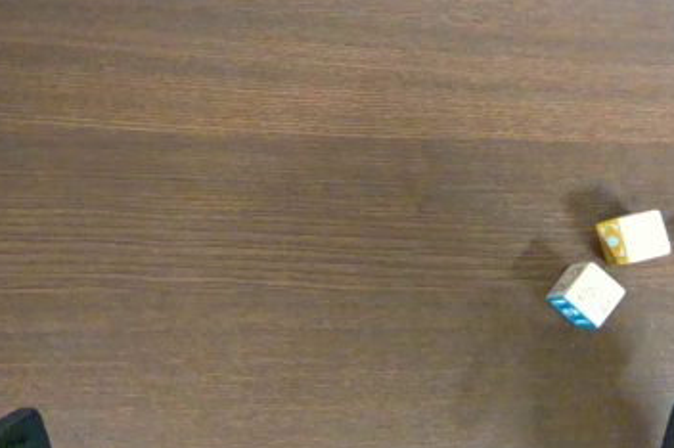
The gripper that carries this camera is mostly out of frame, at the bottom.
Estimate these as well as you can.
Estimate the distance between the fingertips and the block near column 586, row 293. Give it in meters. 0.331
